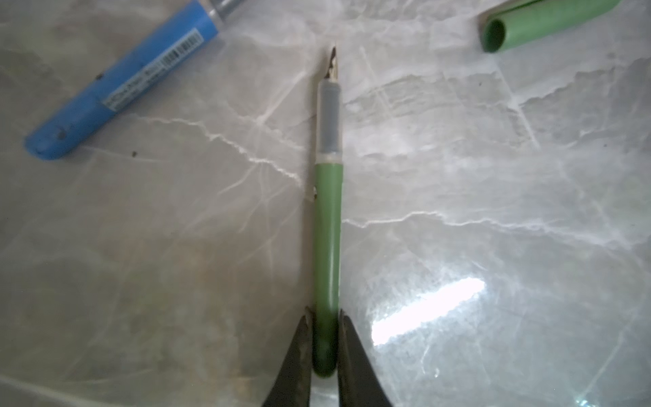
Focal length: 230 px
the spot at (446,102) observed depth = 10.2 cm
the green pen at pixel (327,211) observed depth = 9.0 cm
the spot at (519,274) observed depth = 10.6 cm
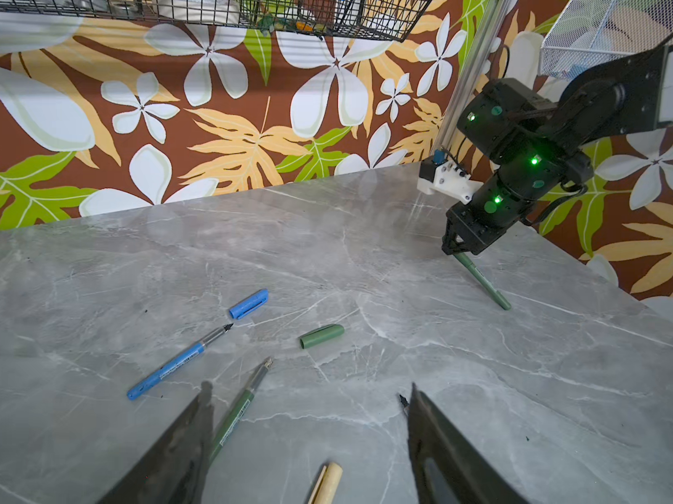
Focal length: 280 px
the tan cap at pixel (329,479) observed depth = 25.3 cm
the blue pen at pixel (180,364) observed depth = 29.6 cm
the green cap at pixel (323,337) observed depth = 35.4 cm
